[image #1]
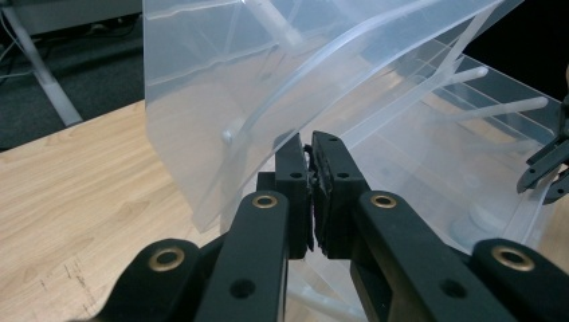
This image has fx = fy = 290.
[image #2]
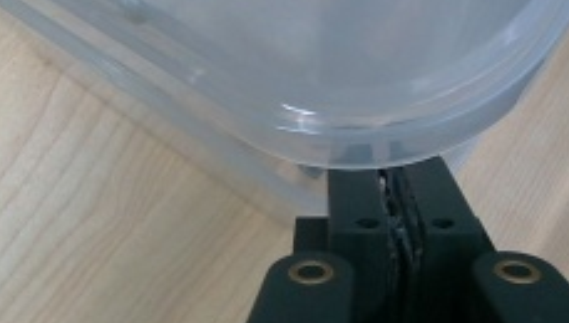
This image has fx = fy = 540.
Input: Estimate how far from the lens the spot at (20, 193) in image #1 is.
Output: 334 millimeters.
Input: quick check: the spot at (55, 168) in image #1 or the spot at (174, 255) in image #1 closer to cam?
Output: The spot at (174, 255) in image #1.
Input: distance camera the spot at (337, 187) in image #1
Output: 83 millimeters.
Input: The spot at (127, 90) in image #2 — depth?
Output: 242 millimeters.
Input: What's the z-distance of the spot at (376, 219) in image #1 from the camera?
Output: 69 millimeters.
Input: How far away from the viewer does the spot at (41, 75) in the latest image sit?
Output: 244 millimeters.
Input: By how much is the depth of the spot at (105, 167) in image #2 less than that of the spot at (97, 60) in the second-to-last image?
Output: 1379 millimeters.
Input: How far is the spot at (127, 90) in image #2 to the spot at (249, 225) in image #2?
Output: 78 millimeters.
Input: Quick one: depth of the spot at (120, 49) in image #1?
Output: 1714 millimeters.
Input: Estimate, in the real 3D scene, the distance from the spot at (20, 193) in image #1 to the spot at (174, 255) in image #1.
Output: 393 millimeters.
